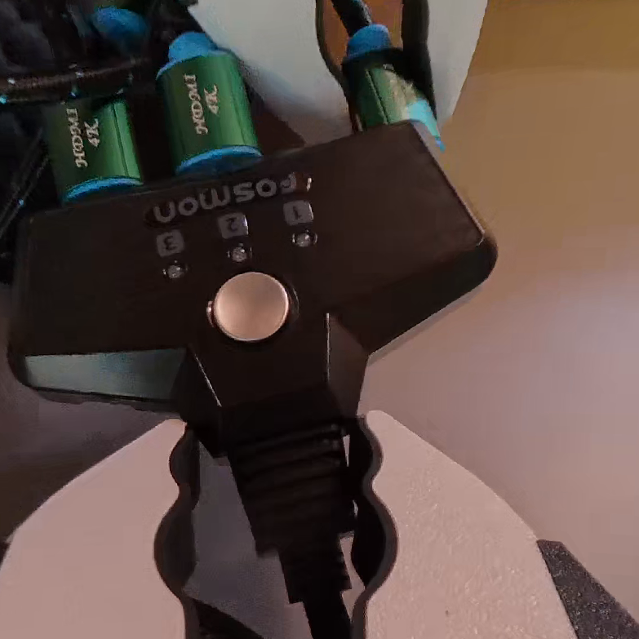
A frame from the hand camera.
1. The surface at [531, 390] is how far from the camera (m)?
0.202 m
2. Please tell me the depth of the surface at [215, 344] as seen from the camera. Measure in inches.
5.0 in
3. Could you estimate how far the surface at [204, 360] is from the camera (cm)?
12.5 cm
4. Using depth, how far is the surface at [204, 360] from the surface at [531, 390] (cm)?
11.6 cm
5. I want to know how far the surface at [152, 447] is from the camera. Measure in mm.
111 mm
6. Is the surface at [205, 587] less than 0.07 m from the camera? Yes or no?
no
